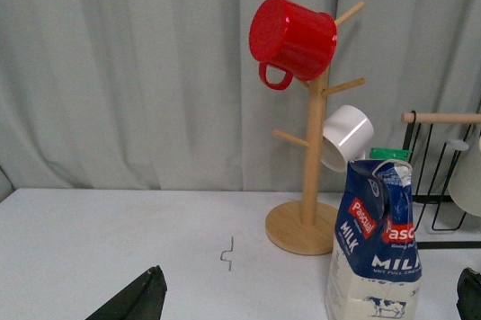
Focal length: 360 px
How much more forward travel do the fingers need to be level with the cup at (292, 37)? 0.294 m
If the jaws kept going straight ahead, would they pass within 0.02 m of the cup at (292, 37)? No
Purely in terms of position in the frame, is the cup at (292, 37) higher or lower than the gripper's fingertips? Higher
